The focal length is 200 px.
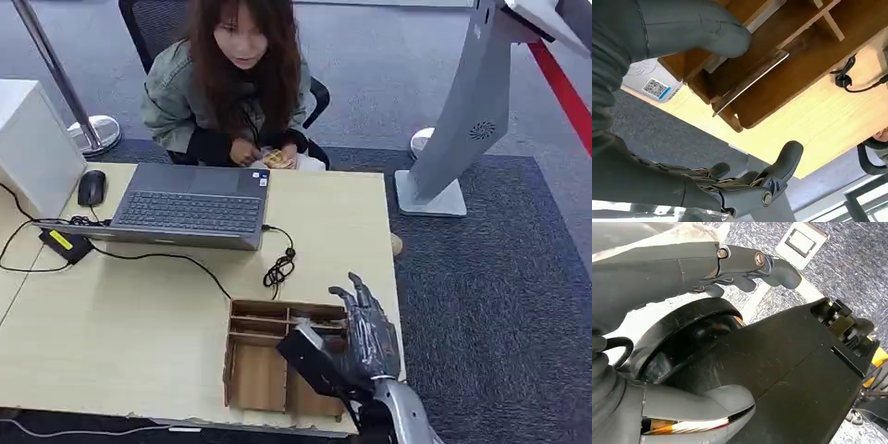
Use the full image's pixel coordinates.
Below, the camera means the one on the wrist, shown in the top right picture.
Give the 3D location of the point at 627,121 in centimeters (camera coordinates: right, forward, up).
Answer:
(-72.1, 130.9, -6.4)

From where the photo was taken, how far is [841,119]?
41.9 cm

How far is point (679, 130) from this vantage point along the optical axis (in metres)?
1.48

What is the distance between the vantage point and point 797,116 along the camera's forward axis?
15.01 inches

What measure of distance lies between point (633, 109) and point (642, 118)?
9.0 centimetres

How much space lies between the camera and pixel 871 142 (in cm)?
60.4

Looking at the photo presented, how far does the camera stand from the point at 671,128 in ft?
4.76

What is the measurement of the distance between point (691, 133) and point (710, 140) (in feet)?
0.60

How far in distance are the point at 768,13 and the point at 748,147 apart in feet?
0.98

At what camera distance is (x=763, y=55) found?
143 millimetres

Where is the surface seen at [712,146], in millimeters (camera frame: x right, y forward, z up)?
(-228, 1685, -292)

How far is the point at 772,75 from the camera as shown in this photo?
170 millimetres

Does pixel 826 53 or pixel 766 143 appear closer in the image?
pixel 826 53

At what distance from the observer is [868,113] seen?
425 millimetres

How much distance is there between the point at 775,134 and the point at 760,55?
0.28 meters

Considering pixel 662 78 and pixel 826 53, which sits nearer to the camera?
pixel 826 53

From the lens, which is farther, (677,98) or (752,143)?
(752,143)
